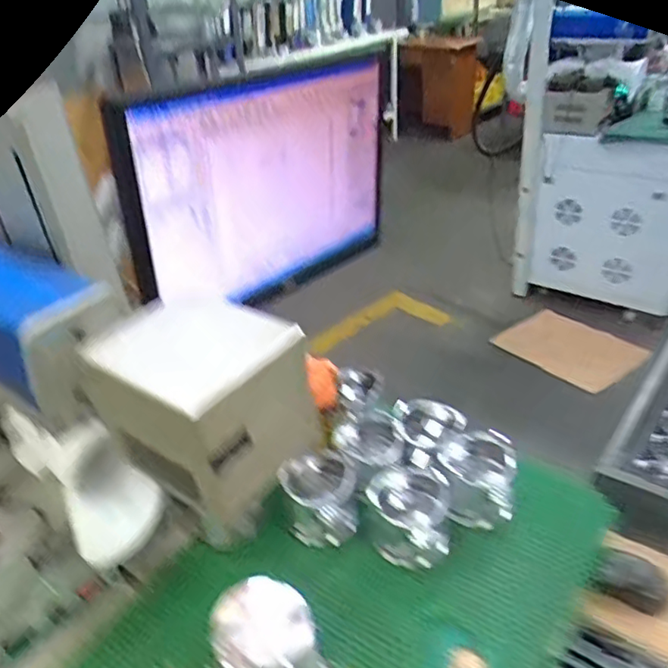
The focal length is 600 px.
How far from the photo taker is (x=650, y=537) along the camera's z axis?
82.7 centimetres

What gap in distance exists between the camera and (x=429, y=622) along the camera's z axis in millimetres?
678

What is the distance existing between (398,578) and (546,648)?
0.601ft

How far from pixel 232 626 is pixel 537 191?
8.198 ft

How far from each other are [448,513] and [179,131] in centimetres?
56.8

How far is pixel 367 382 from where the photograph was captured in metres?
0.951

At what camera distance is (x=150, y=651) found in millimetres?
681

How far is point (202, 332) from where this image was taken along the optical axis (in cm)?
73.2

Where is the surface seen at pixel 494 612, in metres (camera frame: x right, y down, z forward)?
(0.187, 0.325, 0.705)

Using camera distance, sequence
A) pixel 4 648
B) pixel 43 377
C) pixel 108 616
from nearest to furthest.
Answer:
pixel 43 377, pixel 4 648, pixel 108 616

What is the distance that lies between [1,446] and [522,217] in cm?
250.5

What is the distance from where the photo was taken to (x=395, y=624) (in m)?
0.676

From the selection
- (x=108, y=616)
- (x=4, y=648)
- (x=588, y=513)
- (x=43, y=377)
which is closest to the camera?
(x=43, y=377)

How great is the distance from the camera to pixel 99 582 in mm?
749

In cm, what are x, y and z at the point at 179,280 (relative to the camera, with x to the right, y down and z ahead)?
(-18.1, -6.2, 70.6)

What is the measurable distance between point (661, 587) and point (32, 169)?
85.4 cm

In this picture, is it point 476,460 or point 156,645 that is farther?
point 476,460

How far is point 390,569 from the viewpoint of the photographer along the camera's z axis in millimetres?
742

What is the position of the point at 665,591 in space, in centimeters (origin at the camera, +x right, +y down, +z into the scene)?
(41.3, 32.2, 75.3)

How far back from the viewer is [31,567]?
66.9 centimetres

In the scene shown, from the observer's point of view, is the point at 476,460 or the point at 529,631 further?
the point at 476,460

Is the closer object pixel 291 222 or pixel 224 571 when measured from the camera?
pixel 224 571

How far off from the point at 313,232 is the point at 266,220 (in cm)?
8.5
